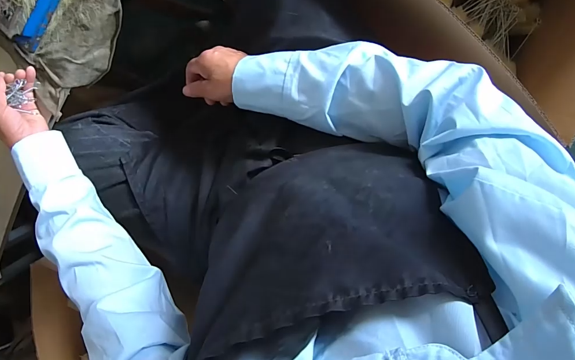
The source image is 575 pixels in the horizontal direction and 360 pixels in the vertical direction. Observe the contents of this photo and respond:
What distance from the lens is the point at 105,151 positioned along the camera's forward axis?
0.512 meters

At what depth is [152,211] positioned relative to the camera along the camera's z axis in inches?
19.79

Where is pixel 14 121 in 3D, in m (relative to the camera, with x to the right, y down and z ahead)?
(-0.355, -0.071, 0.362)

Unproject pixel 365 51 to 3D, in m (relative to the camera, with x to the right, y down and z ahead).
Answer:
(0.099, -0.151, 0.405)

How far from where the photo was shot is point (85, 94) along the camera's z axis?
0.795m

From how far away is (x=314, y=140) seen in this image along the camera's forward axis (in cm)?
43.2

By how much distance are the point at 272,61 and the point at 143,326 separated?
327 mm

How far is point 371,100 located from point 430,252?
0.223 meters

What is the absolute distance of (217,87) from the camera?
437 mm

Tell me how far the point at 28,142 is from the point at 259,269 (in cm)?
36.7

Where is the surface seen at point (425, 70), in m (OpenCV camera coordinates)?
(0.154, -0.113, 0.353)

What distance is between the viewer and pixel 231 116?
1.633 feet

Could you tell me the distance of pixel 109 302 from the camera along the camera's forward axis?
32.9 centimetres

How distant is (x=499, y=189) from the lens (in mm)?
183

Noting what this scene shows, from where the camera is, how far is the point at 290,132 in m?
0.434

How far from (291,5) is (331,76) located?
0.131m

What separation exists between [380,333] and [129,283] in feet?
0.996
